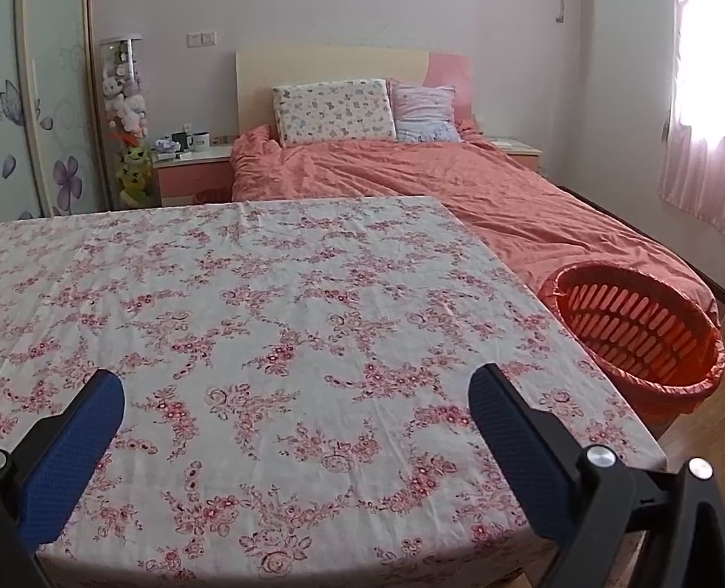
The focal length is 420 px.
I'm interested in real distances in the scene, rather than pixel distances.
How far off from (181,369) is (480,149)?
2.256 metres

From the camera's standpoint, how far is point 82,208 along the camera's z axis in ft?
5.993

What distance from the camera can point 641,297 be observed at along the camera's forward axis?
21.29 inches

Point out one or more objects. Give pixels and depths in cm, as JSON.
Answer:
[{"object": "table", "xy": [199, 319], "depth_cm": 38.3}]

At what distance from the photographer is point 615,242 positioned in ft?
4.133

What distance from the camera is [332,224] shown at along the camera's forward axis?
1.964 feet

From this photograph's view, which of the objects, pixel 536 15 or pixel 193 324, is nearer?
pixel 193 324

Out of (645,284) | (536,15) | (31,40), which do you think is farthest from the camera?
(536,15)

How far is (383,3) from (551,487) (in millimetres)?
2743

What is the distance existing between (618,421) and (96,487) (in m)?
0.399

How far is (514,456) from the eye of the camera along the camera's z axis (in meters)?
0.097

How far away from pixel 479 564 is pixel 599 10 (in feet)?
11.725

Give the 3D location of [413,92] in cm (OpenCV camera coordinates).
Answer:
(34.2, -120.6, 230.5)

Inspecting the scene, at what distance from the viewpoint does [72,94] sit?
1596 mm

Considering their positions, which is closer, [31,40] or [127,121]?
[31,40]

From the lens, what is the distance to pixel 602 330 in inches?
23.35

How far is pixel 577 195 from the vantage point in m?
3.035

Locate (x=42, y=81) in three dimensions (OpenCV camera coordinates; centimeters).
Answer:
(-138.3, -92.0, 124.6)
